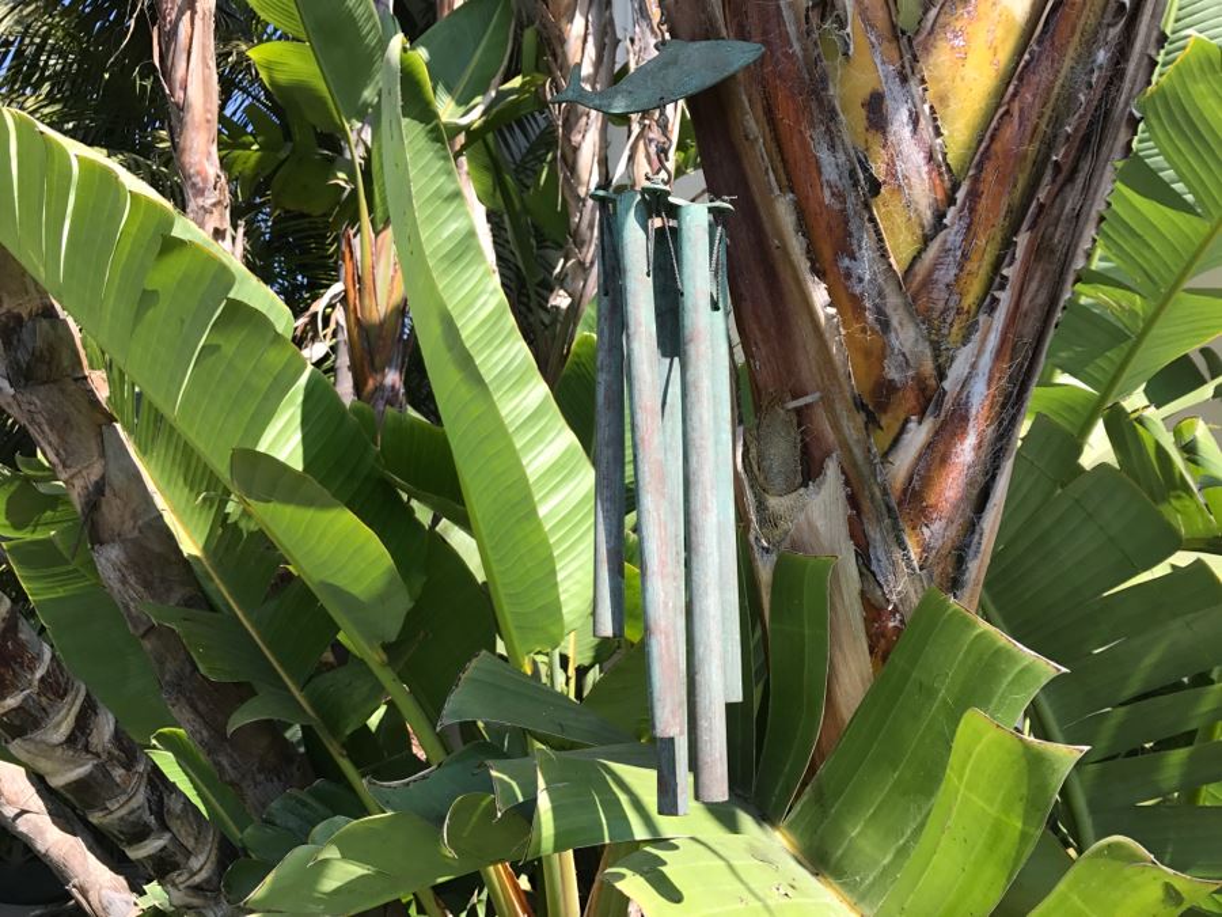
hmm, the whale-shaped copper topper or the green patina metal tube near 702,506, which one is actually larger
green patina metal tube
Is the green patina metal tube near 702,506 nearer the camera than the large tropical leaf near 488,385, or is it the reverse?
green patina metal tube
Give the true size of the wind chime near 668,432 along its longest axis. Answer in feet. No need to be exact. Number only.
2
Depth estimate for the wind chime near 668,432, please. Answer in feet. No need to be exact. Number only.
4
